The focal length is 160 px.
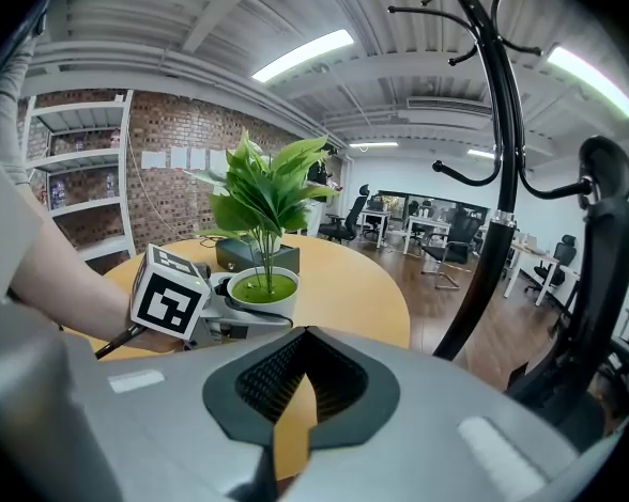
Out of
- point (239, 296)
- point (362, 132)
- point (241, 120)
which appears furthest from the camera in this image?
point (362, 132)

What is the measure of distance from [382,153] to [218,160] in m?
4.22

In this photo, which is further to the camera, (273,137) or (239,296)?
(273,137)

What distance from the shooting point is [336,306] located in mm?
346

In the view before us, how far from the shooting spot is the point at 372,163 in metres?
4.40

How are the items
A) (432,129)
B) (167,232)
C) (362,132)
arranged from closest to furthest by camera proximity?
1. (167,232)
2. (432,129)
3. (362,132)

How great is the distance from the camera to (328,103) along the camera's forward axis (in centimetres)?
258.3

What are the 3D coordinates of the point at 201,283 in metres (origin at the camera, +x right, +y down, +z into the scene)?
(-0.118, 0.035, 0.148)

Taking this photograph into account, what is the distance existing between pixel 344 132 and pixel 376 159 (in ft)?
3.94

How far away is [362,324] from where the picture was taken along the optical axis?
0.971 ft

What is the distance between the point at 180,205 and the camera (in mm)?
1738

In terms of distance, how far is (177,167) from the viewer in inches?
61.22

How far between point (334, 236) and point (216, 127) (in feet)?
7.80

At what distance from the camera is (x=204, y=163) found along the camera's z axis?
6.068 feet

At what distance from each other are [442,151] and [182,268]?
5.38 metres

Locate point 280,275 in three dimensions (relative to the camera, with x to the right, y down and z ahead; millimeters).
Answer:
(-59, 43, 283)

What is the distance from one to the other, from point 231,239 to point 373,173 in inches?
198.25

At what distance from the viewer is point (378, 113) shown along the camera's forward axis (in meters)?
2.38

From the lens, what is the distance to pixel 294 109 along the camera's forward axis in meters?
2.27

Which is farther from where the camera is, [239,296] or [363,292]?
[363,292]

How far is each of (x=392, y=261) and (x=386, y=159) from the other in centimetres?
327.1

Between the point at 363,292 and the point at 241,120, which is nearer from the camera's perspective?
the point at 363,292

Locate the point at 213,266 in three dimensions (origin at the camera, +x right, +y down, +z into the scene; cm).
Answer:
(-32.1, 5.0, 46.7)
